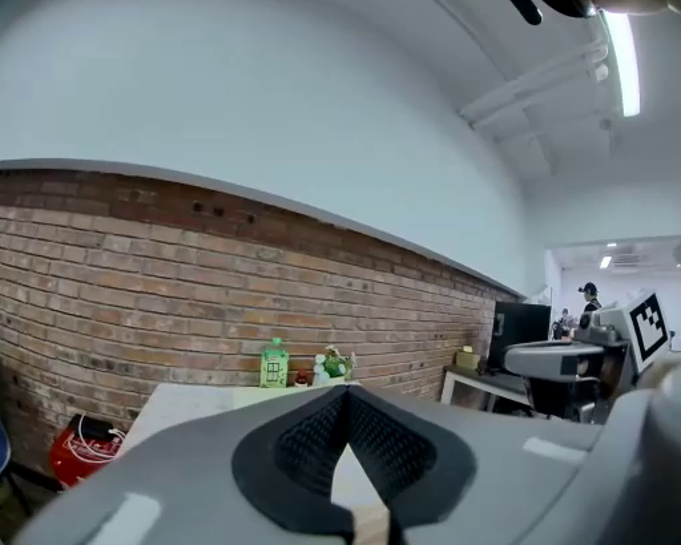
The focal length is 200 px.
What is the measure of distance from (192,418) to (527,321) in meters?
1.722

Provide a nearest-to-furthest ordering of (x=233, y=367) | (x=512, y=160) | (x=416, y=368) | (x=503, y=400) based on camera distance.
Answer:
(x=233, y=367), (x=416, y=368), (x=503, y=400), (x=512, y=160)

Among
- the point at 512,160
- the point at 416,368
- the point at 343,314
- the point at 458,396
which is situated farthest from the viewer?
the point at 512,160

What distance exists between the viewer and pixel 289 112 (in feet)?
2.114

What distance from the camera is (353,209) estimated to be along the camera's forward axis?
74.4cm

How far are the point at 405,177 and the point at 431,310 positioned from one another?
0.771 meters

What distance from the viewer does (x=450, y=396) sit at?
110.9cm

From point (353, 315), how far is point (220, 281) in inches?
21.61

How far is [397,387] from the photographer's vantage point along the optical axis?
3.175 feet

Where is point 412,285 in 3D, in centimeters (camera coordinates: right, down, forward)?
(40.2, 6.7, 106.9)

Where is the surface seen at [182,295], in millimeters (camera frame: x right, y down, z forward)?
(-522, 68, 569)

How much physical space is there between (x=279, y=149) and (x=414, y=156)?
2.336ft

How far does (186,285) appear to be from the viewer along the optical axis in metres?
0.579

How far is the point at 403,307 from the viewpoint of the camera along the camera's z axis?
3.352 feet

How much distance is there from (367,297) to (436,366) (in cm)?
74.4

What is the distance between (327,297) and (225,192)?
21.39 inches

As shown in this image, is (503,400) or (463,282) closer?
(463,282)

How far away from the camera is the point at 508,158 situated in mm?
1942

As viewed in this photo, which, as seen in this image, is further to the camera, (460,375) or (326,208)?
(460,375)

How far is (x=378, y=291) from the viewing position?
0.947 metres

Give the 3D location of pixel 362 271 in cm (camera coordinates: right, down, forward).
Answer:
(10.0, -0.4, 91.1)

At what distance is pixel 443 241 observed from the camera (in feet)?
3.331

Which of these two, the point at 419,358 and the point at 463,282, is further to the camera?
the point at 463,282
